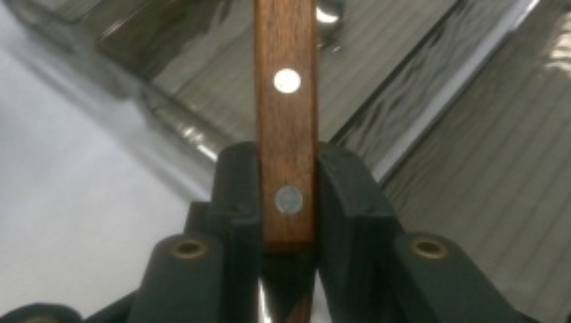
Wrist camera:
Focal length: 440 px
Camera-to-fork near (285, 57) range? 88mm
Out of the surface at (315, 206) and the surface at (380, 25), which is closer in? the surface at (315, 206)
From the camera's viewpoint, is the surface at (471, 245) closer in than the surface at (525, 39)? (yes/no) yes
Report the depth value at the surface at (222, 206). 74mm
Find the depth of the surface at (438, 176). 259mm
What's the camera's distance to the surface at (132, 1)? 269mm
